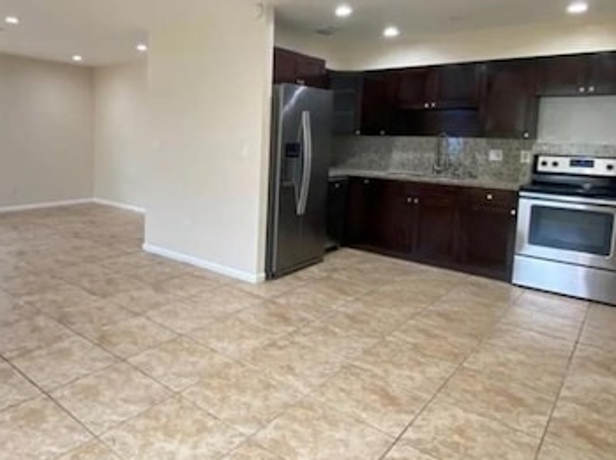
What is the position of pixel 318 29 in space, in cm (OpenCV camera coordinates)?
(10, -228, 504)

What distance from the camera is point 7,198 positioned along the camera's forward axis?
6920 mm

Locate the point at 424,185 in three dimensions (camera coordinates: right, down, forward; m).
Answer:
(1.22, -0.53, 5.40)

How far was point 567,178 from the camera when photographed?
5.13 m

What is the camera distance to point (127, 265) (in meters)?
4.77

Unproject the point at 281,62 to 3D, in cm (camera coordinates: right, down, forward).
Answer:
(-28, -166, 438)

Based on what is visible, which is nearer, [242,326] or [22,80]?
[242,326]

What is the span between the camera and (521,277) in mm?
5064

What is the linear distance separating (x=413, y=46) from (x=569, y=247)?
2.70 meters

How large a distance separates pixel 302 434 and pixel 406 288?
2566 millimetres

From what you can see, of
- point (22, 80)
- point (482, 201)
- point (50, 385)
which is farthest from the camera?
point (22, 80)

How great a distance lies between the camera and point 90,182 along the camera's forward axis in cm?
819

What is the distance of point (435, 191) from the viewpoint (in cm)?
537

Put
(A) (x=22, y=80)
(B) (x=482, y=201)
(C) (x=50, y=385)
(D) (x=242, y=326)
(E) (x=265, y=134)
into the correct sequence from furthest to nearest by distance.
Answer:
(A) (x=22, y=80) > (B) (x=482, y=201) > (E) (x=265, y=134) > (D) (x=242, y=326) > (C) (x=50, y=385)

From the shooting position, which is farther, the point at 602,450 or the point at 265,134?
the point at 265,134

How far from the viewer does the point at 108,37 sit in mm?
5197

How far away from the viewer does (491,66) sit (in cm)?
520

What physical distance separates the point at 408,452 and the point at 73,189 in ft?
24.6

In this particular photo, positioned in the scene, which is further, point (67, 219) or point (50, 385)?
point (67, 219)

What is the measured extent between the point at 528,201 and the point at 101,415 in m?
4.21

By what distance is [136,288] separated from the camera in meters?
4.13

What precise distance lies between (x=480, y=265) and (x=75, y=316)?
4.02 meters

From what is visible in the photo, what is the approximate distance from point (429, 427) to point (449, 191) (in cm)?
315
